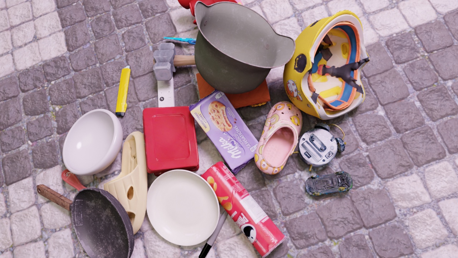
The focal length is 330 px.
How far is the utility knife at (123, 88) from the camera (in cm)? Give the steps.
Edges: (126, 65), (120, 116)
True size parallel to the image plane ≈ 14.2 cm
Size in the image = √((126 − 120)² + (116 − 65)²) = 51 px
Distance from the camera = focal length × true size ÷ size in the image = 330 × 14.2 ÷ 51 = 91.9 cm
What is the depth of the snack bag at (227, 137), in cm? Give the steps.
Edges: (202, 98), (248, 163)
True size parallel to the image plane ≈ 19.2 cm
Size in the image = √((248 − 202)² + (163 − 98)²) = 80 px
Distance from the camera = focal length × true size ÷ size in the image = 330 × 19.2 ÷ 80 = 79.2 cm
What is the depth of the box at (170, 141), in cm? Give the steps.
Edges: (156, 107), (156, 176)
True size parallel to the image plane ≈ 16.9 cm
Size in the image = 176 − 107 = 69 px
Distance from the camera = focal length × true size ÷ size in the image = 330 × 16.9 ÷ 69 = 80.8 cm
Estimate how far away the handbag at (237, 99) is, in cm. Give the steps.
Edges: (198, 89), (270, 96)
True size parallel to the image plane ≈ 18.7 cm
Size in the image = √((270 − 198)² + (96 − 89)²) = 72 px
Distance from the camera = focal length × true size ÷ size in the image = 330 × 18.7 ÷ 72 = 85.7 cm
